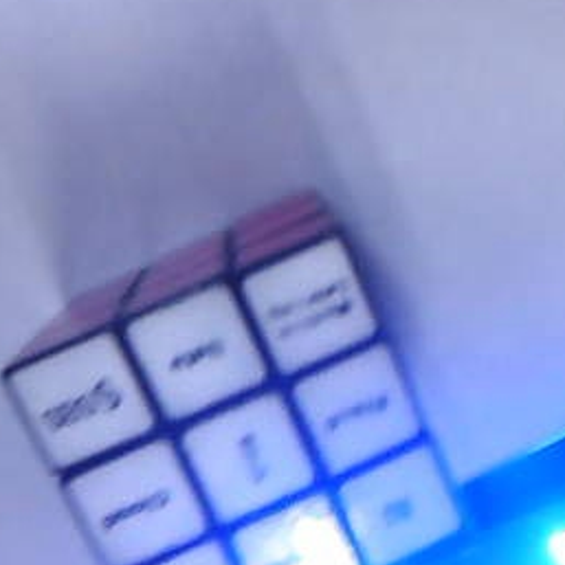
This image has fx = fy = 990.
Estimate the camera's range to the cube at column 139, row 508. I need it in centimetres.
16.3 centimetres

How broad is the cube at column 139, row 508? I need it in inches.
0.7 inches

